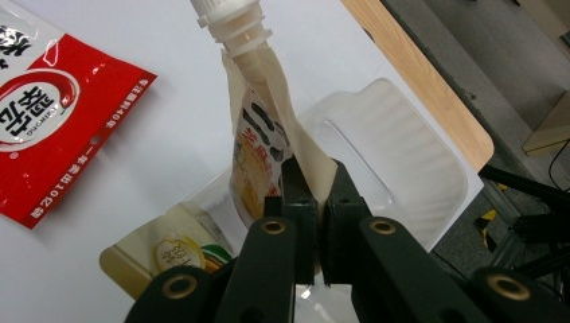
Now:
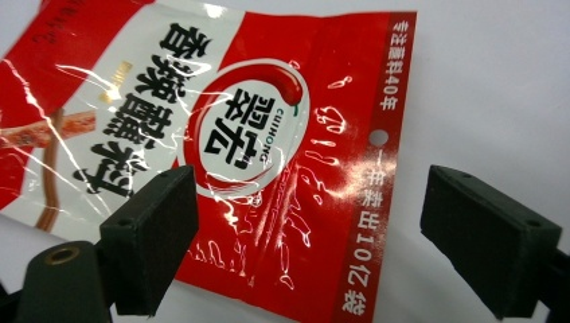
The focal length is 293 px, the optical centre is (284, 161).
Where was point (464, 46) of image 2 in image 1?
[195, 101]
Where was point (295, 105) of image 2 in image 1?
[64, 108]
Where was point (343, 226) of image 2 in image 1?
[52, 179]
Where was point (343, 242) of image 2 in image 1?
[48, 186]
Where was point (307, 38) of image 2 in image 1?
[93, 68]
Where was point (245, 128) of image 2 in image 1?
[26, 113]
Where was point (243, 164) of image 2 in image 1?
[15, 133]
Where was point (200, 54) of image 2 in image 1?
[18, 54]
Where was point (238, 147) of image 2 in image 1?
[17, 123]
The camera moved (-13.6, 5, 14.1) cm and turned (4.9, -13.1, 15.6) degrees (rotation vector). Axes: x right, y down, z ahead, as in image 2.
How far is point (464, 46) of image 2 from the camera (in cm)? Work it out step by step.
Match in image 1: (195, 101)
Lens distortion: small
Corrected for the turn = (195, 101) rotated by (-4.9, 13.1, -15.6) degrees = (256, 144)
Parallax in x = 256 - 464 = -208 px
Pixels from centre = 256 - 284 = -28 px
Depth = (focal length * move right - pixels from centre * move ahead) / parallax = (293 * (-13.6) - (-28) * 14.1) / (-208) = (-3984.8 - (-394.8)) / (-208) = -3590 / (-208) = 17.3 cm
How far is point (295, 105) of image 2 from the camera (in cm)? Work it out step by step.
Match in image 1: (64, 108)
Lens distortion: small
Corrected for the turn = (64, 108) rotated by (-4.9, 13.1, -15.6) degrees = (153, 183)
Parallax in x = 153 - 295 = -142 px
Pixels from centre = 153 - 284 = -131 px
Depth = (focal length * move right - pixels from centre * move ahead) / parallax = (293 * (-13.6) - (-131) * 14.1) / (-142) = (-3984.8 - (-1847.1)) / (-142) = -2137.7 / (-142) = 15.1 cm
